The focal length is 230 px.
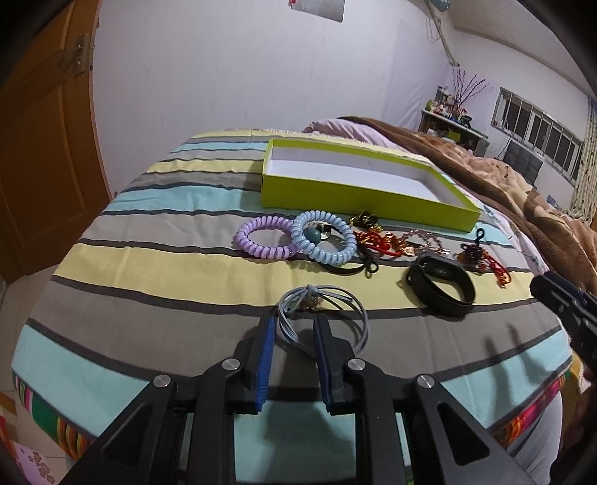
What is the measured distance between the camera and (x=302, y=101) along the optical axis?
4.012 feet

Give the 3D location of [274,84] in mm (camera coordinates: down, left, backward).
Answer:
(-1043, 130, -1063)

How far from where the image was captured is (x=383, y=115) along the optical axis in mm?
1614

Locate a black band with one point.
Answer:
[444,287]

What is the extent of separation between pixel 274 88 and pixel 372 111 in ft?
2.976

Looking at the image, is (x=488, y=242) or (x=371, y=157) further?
(x=371, y=157)

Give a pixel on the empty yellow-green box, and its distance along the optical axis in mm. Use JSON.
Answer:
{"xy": [358, 194], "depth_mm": 209}

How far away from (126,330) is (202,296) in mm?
58

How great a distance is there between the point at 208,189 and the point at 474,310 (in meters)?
0.296

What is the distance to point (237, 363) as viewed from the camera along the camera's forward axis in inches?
3.03

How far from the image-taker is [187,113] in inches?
37.11

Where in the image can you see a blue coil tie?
(324,242)

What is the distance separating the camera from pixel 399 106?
1615 mm

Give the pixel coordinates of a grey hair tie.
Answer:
(328, 309)

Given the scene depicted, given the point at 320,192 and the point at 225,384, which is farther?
the point at 320,192

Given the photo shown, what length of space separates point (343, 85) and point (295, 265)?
169.2 cm

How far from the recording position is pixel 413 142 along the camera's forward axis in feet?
2.133

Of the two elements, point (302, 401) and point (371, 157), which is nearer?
point (302, 401)

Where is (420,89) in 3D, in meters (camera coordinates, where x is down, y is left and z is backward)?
(-1.731, -1.258, -1.576)

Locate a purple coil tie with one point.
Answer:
(261,238)

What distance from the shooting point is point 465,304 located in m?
0.138

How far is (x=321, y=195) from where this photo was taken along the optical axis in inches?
8.30
